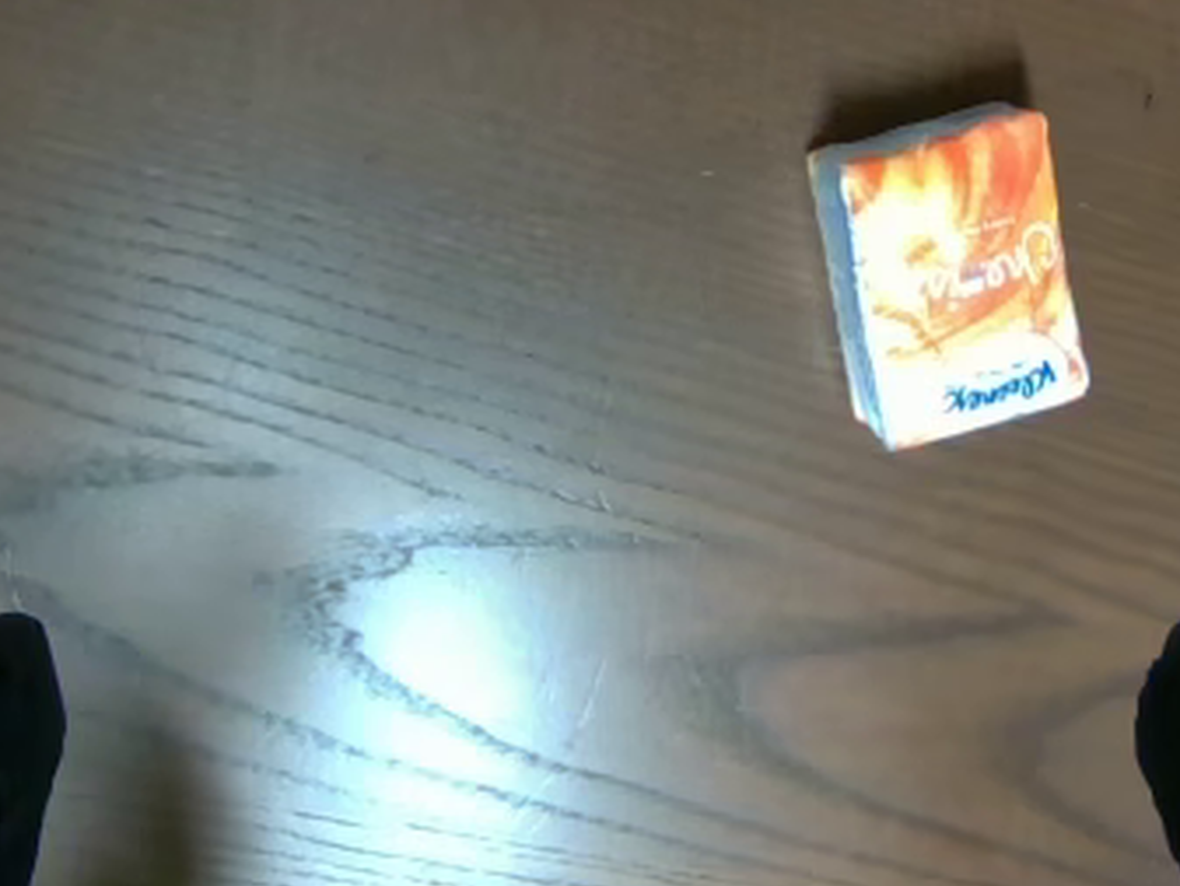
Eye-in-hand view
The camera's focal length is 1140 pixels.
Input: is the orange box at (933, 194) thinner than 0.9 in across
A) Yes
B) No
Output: B
